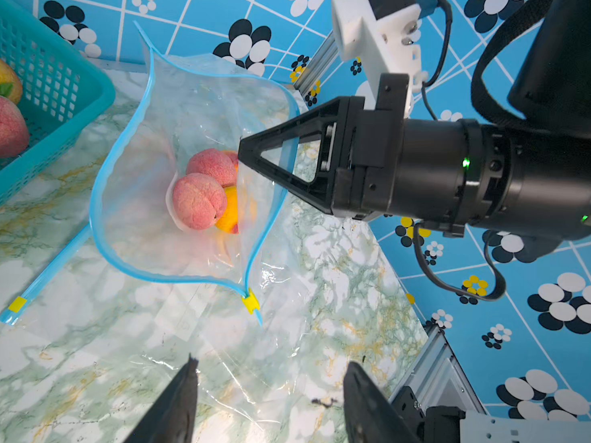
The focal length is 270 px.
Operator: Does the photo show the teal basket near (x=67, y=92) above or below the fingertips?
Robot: In the photo, the teal basket near (x=67, y=92) is above the fingertips.
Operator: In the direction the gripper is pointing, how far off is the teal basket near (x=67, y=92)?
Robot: Looks like 31.9 centimetres.
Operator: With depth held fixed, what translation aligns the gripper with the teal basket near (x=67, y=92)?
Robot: Go 25.6 centimetres left and 7.3 centimetres up.
